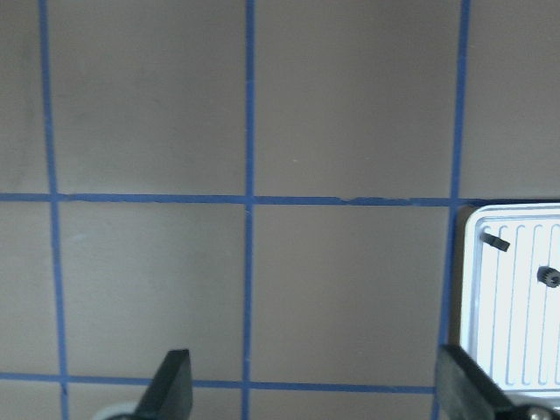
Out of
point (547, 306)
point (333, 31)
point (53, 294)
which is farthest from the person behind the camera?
point (53, 294)

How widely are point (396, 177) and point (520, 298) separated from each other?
206mm

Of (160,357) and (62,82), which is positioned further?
(160,357)

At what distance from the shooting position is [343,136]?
1.501 feet

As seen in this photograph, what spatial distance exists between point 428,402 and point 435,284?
15.3cm

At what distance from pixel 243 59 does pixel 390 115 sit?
174 mm

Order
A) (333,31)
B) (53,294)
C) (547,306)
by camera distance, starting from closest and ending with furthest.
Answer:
(333,31) → (547,306) → (53,294)

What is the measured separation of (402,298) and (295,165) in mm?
203

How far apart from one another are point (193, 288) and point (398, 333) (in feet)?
0.834

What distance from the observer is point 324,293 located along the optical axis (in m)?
0.488

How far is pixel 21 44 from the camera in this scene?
18.06 inches

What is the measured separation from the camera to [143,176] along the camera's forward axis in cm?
47.6

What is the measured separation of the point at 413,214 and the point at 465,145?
0.095 meters

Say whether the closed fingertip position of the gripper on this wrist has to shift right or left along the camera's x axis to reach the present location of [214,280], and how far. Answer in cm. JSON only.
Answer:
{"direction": "left", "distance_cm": 9.3}

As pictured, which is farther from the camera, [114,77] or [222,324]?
[222,324]

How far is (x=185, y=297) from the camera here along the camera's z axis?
1.634 ft

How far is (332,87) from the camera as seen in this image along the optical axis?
449 millimetres

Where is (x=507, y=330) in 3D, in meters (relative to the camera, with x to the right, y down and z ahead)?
(0.269, 0.143, 0.482)

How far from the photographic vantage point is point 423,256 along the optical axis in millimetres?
475

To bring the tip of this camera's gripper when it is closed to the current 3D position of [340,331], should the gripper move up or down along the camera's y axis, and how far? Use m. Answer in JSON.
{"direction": "down", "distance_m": 0.090}

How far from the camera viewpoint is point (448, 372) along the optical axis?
13.5cm

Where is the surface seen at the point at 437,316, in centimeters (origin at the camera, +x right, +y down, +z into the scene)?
(18.5, 12.7, 48.6)

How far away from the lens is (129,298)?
1.648ft

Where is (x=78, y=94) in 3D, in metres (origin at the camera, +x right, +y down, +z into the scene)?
(-0.233, -0.133, 0.465)

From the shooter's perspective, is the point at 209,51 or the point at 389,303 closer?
the point at 209,51

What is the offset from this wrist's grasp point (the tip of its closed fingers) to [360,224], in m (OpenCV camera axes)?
(0.080, -0.041, 0.312)

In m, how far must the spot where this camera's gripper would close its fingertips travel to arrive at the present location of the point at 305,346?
0.358
